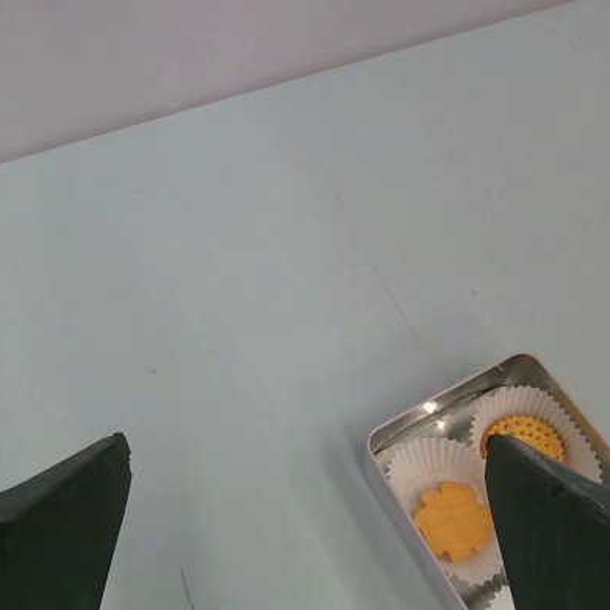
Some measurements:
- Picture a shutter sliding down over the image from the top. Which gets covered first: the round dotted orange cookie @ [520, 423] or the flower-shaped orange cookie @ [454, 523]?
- The round dotted orange cookie.
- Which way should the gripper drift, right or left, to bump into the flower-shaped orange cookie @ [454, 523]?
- Right.
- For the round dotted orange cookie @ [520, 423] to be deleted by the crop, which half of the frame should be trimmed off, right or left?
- Right.
